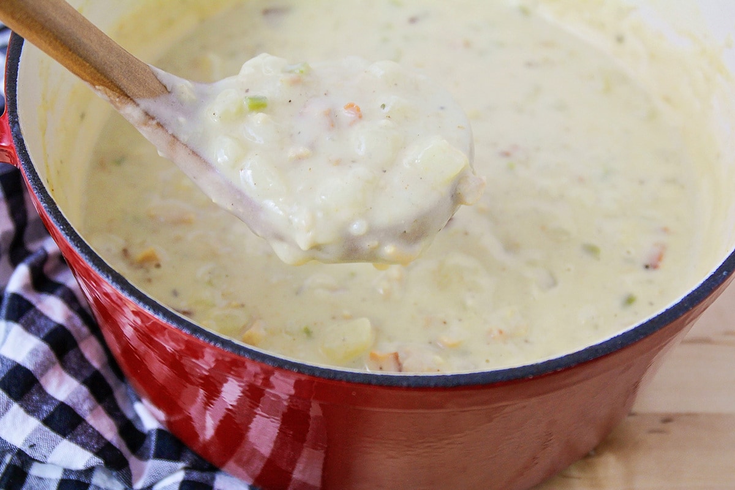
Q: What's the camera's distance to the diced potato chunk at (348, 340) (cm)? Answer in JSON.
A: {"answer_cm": 35.7}
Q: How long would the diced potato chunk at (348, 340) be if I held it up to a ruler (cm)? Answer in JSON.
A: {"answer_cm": 1.7}
